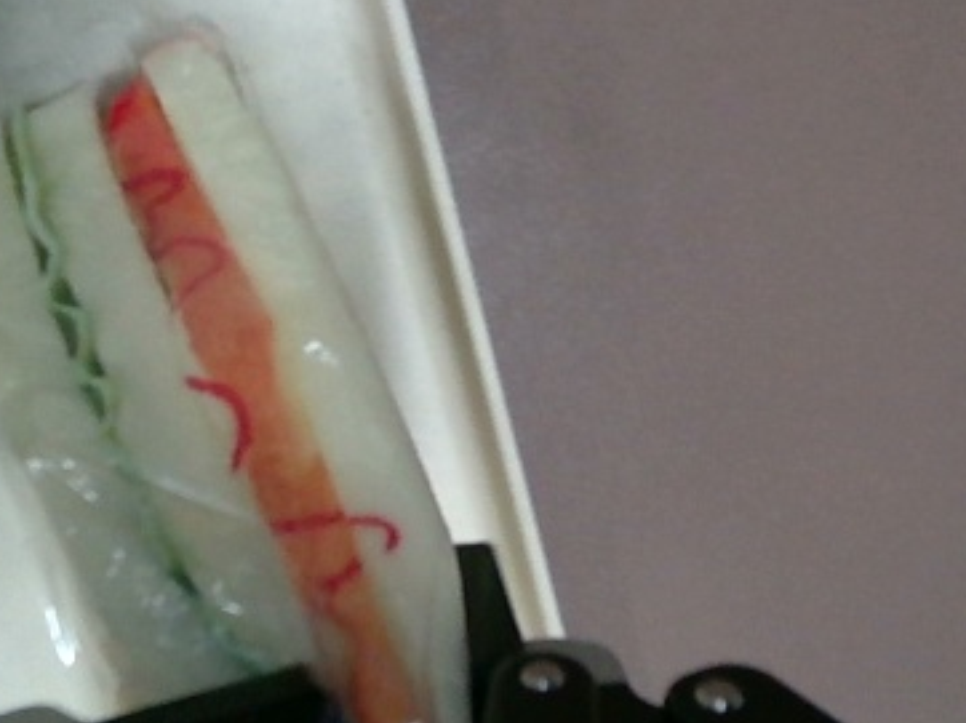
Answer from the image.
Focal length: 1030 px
Input: Shift needed to aim at the sandwich at [196, 366], excluding any forward motion? Answer in a sentence.
Output: The in-plane displacement between the gripper axis and the sandwich at [196, 366] amounts to 28 mm to the left and 38 mm up.
Input: please estimate depth for the sandwich at [196, 366]
Answer in a sentence.
Output: Relative to the camera, the sandwich at [196, 366] sits at a depth of 135 mm.
